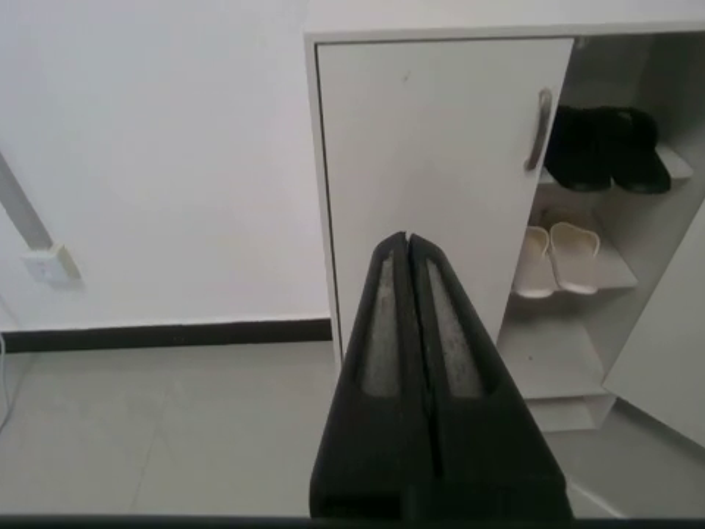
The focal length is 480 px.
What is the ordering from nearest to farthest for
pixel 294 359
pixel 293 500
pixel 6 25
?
pixel 6 25 → pixel 293 500 → pixel 294 359

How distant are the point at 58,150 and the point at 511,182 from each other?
0.73 metres

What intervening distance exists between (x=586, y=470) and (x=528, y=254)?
1.487 ft

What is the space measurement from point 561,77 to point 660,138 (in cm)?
34.5

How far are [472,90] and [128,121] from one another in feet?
1.87

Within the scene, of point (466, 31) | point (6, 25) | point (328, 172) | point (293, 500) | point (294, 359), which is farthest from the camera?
point (294, 359)

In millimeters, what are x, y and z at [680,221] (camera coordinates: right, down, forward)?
(459, -61, 660)

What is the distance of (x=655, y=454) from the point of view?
0.92 meters

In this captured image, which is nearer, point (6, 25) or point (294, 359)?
point (6, 25)

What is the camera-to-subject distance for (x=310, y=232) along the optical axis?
36.97 inches

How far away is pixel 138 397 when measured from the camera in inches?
41.24

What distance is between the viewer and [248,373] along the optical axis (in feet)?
3.52

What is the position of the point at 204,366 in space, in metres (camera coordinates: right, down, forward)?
(-0.330, 0.228, 1.091)

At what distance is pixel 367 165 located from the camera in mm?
523

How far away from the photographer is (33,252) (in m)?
0.93

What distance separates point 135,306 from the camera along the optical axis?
1.06 meters

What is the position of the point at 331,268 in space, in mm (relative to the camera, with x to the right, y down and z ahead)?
(-27, 4, 614)

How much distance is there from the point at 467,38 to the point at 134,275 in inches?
32.16

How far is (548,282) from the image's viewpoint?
76.1 cm

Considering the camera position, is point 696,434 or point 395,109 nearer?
point 395,109

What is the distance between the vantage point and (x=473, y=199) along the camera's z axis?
563mm

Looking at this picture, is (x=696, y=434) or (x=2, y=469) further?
(x=2, y=469)

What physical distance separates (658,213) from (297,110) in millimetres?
578
